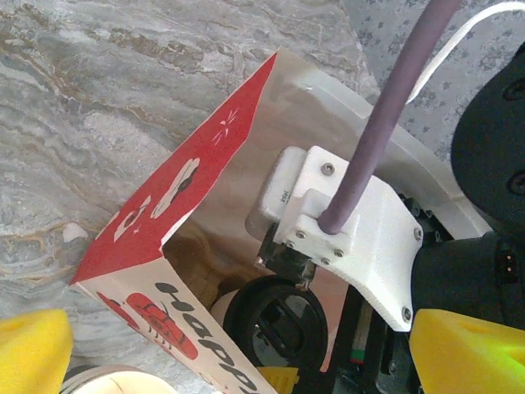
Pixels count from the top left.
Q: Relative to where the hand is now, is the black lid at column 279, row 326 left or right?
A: right
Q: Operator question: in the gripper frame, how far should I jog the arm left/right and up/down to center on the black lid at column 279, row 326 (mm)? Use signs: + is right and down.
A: [30, 133]
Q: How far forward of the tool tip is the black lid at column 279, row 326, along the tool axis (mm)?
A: 132
